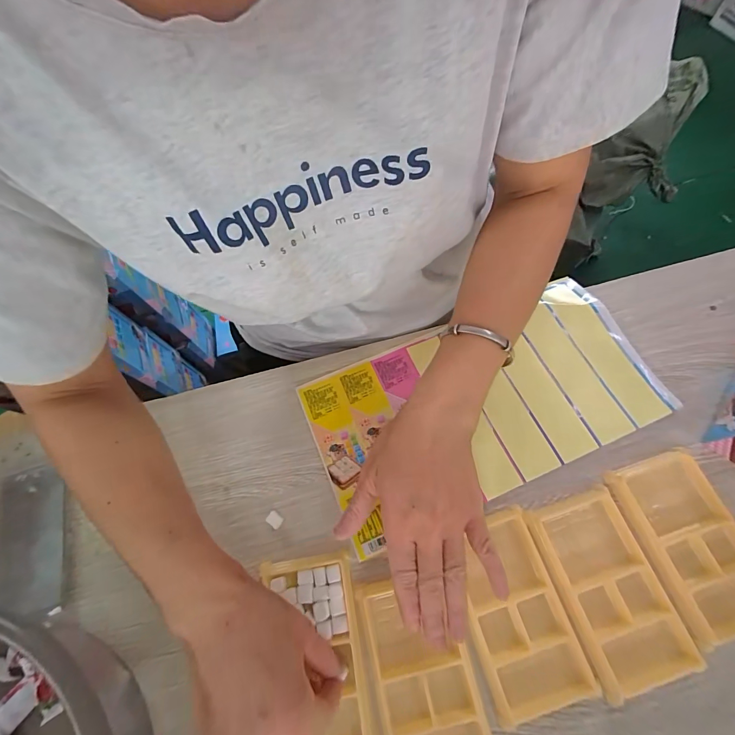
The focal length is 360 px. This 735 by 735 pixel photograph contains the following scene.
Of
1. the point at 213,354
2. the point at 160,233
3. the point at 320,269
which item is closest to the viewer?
the point at 160,233

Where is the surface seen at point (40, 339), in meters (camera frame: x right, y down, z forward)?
(-0.211, -0.018, 0.229)

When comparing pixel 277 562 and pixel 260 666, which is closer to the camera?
pixel 260 666

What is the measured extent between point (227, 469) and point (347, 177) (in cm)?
28.3

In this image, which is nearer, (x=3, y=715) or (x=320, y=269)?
(x=320, y=269)

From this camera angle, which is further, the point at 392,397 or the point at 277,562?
the point at 392,397

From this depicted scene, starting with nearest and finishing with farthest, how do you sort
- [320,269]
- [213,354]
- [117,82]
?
[117,82] < [320,269] < [213,354]

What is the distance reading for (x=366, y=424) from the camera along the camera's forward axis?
0.353m

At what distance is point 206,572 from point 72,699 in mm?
88

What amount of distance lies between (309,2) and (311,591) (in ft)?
1.202

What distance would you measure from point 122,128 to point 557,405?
0.380 meters

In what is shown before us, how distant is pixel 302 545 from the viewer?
1.026ft

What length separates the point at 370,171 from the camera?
206 mm

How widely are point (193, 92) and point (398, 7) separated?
0.095 m

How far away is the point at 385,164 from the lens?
0.656 feet

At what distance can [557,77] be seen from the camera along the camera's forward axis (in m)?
0.196

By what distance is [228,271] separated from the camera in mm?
222

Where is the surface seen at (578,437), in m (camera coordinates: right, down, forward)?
(0.200, 0.067, 0.337)

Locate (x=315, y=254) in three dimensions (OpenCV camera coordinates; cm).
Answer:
(-3.5, -7.6, 23.9)

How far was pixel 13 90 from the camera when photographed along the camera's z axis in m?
0.143

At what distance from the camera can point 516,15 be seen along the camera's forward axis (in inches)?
6.50

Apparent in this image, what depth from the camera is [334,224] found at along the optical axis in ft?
0.756

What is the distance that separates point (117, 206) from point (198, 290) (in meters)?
0.061
